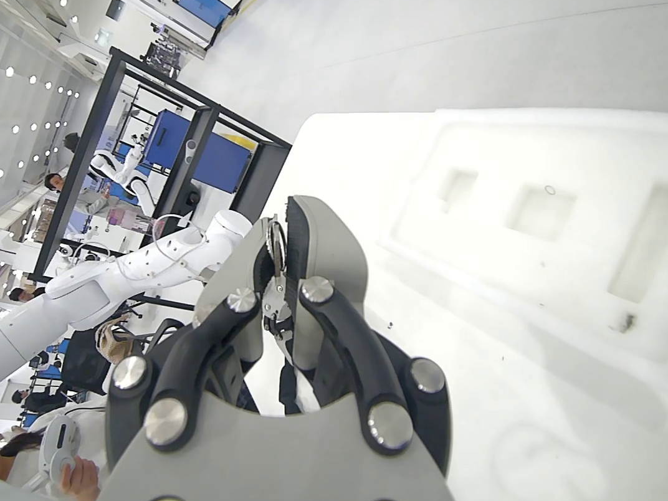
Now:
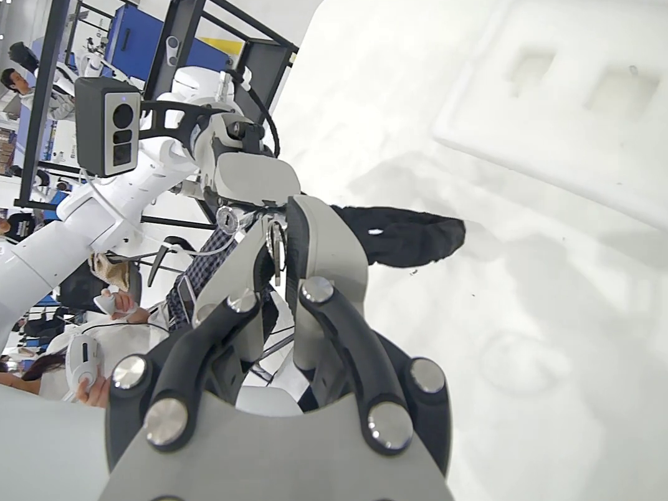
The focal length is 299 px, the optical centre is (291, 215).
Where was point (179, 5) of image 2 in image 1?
[201, 115]
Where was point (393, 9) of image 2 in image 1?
[359, 129]
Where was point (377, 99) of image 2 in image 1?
[344, 205]
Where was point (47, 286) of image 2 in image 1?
[24, 361]
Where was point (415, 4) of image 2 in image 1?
[375, 126]
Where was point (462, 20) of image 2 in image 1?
[409, 142]
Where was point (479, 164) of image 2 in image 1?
[425, 273]
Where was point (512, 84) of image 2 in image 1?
[445, 201]
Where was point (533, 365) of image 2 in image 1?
out of view
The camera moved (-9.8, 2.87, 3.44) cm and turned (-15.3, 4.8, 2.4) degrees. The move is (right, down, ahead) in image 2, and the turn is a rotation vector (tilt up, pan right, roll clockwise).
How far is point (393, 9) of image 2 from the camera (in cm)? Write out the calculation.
Same point in image 1: (359, 129)
Lens distortion: too large to triangulate
Estimated depth ~ 48.9 cm
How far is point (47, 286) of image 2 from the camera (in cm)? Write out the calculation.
Same point in image 1: (24, 361)
Lens distortion: too large to triangulate
Estimated depth ~ 41.7 cm
